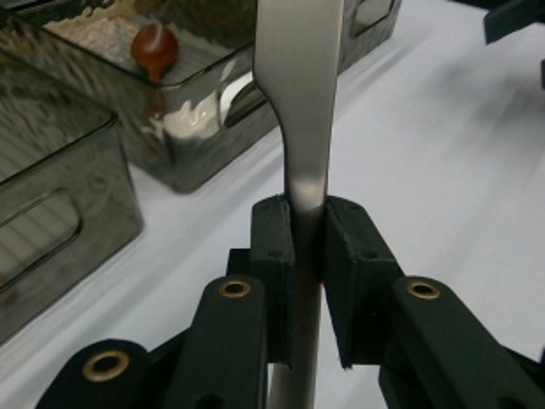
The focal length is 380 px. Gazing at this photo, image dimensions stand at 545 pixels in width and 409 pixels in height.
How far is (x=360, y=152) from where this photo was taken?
280 millimetres

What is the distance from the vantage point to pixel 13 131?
0.27 metres

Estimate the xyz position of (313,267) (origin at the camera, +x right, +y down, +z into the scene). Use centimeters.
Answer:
(1.1, 1.7, 10.3)

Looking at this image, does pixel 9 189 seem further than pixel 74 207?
No

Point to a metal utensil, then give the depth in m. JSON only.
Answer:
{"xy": [298, 99], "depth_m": 0.094}

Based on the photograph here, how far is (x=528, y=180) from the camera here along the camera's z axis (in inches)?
10.68

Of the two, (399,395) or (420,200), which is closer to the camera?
(399,395)

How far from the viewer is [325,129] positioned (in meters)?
0.10

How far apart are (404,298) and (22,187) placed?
0.14 m

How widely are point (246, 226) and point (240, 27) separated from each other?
0.649ft

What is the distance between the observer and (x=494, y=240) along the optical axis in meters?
0.23

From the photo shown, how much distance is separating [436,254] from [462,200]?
0.06 metres

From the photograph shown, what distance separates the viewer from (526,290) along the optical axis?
210 mm

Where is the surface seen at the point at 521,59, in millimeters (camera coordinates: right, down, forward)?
(260, -152, 397)

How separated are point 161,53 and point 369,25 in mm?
192

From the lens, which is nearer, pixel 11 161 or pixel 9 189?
pixel 9 189

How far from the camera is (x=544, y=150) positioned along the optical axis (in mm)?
295

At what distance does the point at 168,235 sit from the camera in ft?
0.72
